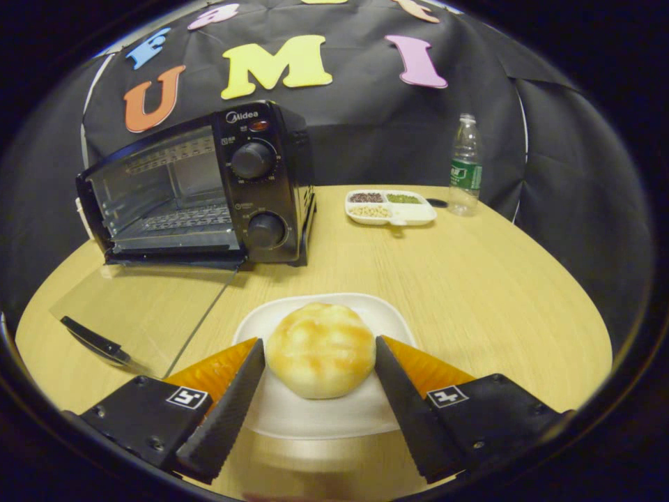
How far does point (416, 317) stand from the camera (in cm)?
19.4

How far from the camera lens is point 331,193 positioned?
529 millimetres

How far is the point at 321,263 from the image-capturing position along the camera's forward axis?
0.28m

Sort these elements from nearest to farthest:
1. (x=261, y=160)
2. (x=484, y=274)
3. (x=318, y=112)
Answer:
(x=261, y=160) < (x=484, y=274) < (x=318, y=112)

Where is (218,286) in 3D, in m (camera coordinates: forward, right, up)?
(0.244, -0.142, -0.050)

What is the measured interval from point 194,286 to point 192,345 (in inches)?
4.14

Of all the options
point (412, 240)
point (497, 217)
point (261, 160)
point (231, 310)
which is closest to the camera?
point (261, 160)

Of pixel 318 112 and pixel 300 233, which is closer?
pixel 300 233

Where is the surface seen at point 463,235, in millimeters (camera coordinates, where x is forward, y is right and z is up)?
(330, 219, 31)

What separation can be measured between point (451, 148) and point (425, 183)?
0.18 metres

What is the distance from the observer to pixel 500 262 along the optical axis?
0.26m

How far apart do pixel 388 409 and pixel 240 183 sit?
0.25 meters

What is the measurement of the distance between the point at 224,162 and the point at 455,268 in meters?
0.30

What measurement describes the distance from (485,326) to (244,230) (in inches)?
11.08

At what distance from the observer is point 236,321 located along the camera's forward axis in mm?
197

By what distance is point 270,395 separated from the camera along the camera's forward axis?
122 millimetres

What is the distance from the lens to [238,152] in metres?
0.17

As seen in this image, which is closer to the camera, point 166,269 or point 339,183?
point 166,269

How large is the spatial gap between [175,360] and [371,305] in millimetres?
203

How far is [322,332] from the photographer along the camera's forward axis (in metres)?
0.13

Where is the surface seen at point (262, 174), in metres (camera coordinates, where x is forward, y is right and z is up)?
(0.192, -0.067, 0.083)

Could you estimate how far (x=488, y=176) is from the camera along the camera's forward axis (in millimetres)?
623

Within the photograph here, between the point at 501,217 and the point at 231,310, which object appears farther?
the point at 501,217
